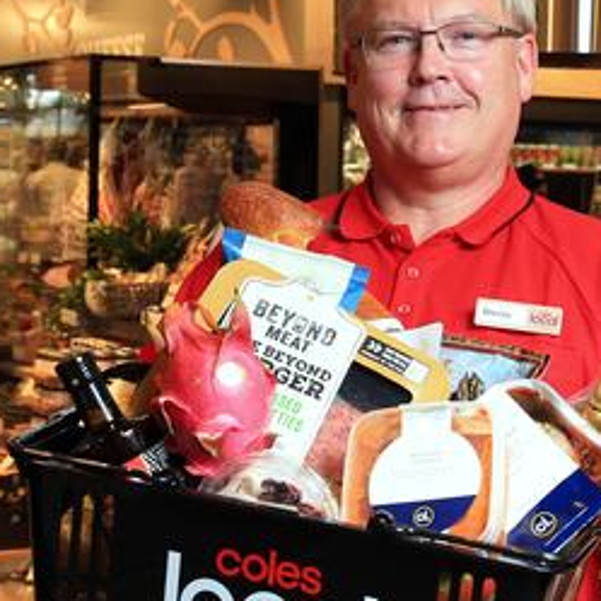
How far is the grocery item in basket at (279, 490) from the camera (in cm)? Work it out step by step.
Edges: (202, 485), (338, 518)
True size ≈ 10.3 cm
Apparent size = √((338 - 202)² + (518 - 485)²) = 140 px
Focal length ≈ 1740 px
Depth = focal length × true size / apparent size = 1740 × 10.3 / 140 = 128.0 cm
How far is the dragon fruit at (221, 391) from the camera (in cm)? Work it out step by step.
Edges: (197, 309), (197, 476)
True size ≈ 12.7 cm
Apparent size = 476 - 309 = 167 px
Depth = focal length × true size / apparent size = 1740 × 12.7 / 167 = 132.3 cm
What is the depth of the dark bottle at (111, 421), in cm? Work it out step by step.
Edges: (61, 359), (166, 480)
True size ≈ 12.8 cm
Apparent size = √((166 - 61)² + (480 - 359)²) = 160 px
Depth = focal length × true size / apparent size = 1740 × 12.8 / 160 = 139.2 cm
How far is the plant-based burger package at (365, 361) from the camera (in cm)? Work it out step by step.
Edges: (198, 299), (341, 477)
True size ≈ 17.8 cm
Apparent size = √((341 - 198)² + (477 - 299)²) = 228 px
Depth = focal length × true size / apparent size = 1740 × 17.8 / 228 = 135.8 cm
